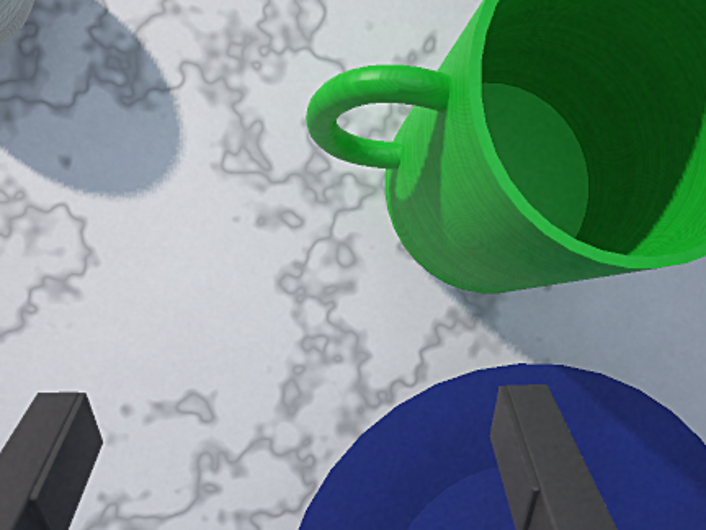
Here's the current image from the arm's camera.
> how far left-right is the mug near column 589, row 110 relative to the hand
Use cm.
right by 11.1
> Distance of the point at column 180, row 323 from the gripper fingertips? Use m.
0.126
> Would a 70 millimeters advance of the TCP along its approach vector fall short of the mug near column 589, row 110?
yes
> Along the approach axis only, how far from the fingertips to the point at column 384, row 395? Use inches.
3.6
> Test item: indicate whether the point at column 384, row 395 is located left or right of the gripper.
right
